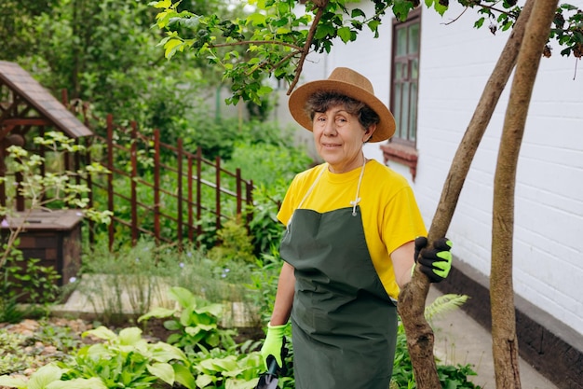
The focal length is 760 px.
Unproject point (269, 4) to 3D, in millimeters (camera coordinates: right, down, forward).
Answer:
(-88, -768, 3092)

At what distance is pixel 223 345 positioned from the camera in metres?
5.09

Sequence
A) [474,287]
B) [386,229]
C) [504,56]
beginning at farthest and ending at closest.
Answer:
[474,287] → [386,229] → [504,56]

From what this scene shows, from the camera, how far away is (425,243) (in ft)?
7.71

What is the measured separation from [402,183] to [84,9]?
310 inches

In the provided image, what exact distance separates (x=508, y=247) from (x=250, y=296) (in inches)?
121

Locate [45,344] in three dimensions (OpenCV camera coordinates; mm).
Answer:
(-1596, 971, 4953)

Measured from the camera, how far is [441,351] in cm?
512

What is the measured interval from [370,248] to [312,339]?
455mm

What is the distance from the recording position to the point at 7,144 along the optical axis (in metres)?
6.43

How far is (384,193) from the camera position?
2.82 metres

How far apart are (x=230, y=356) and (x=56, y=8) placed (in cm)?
715

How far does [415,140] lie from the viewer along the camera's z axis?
8078 mm

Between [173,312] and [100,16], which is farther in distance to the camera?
[100,16]

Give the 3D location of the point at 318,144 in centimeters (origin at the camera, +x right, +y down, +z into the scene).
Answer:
(10, -20, 298)

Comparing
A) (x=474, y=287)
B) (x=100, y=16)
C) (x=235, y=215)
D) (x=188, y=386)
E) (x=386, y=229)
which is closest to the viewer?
(x=386, y=229)

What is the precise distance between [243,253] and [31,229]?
196 cm

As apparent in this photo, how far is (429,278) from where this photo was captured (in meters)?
2.31

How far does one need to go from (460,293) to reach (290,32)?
377 cm

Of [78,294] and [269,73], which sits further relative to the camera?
[78,294]

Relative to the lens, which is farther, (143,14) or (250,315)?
(143,14)

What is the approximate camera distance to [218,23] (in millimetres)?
2979

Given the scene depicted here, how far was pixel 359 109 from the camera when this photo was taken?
9.62ft
